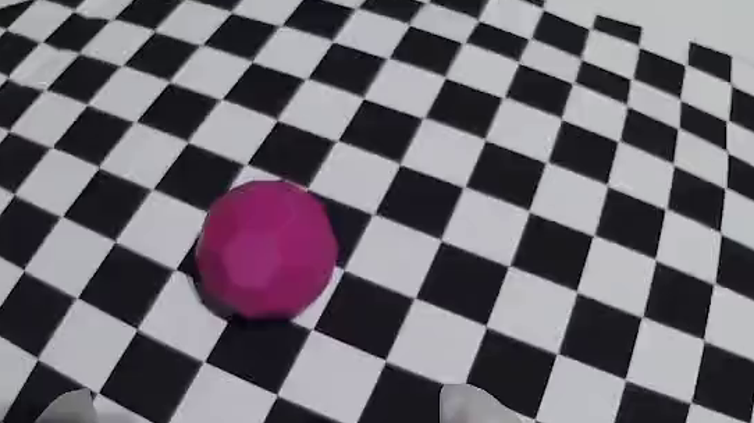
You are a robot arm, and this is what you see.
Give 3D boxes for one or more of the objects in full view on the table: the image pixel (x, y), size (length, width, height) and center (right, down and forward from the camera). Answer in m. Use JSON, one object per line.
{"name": "magenta faceted ball", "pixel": [267, 249], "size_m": [0.032, 0.027, 0.031], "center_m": [-0.026, 0.013, 0.182]}

